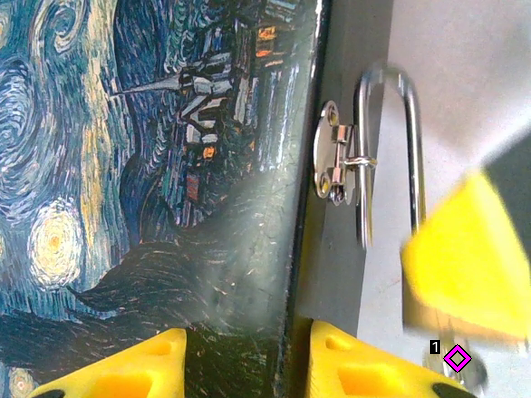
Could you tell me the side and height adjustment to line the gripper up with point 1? right 0.076m / down 0.029m
